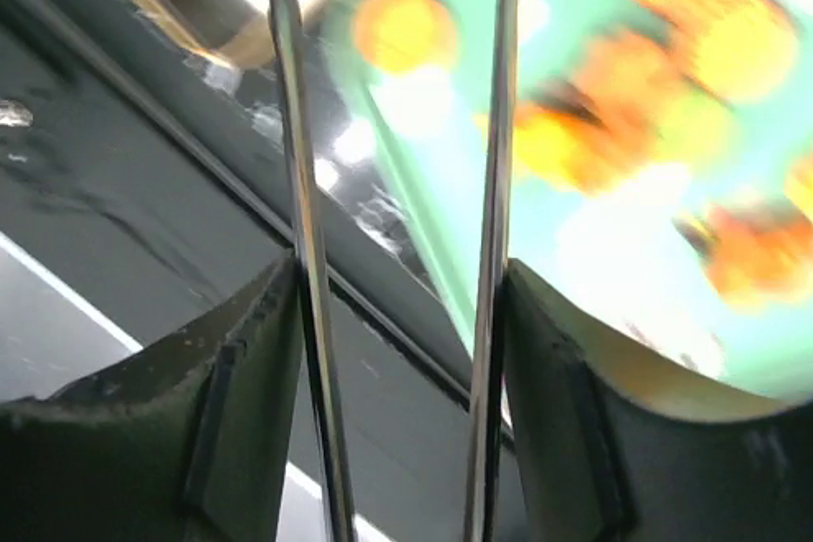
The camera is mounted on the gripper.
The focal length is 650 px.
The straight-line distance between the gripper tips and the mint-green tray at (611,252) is 24 cm.
